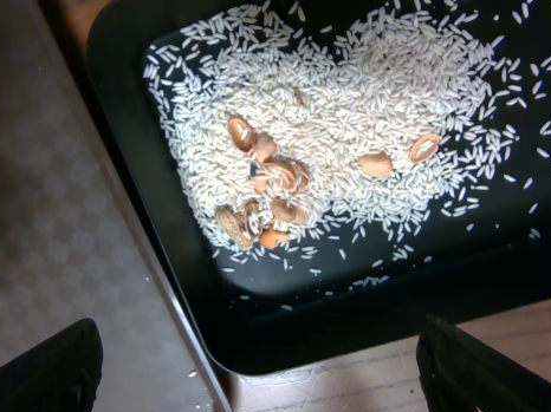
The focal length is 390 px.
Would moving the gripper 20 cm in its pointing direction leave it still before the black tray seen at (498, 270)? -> No
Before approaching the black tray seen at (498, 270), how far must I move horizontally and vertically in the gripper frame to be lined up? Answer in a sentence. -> The in-plane displacement from the gripper axis to the black tray seen at (498, 270) amounts to 13.3 cm to the right and 4.4 cm down.
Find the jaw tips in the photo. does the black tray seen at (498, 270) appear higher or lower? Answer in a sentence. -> The black tray seen at (498, 270) is higher in the photo.
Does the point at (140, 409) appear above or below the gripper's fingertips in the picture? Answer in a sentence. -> In the picture, the point at (140, 409) is below the gripper's fingertips.
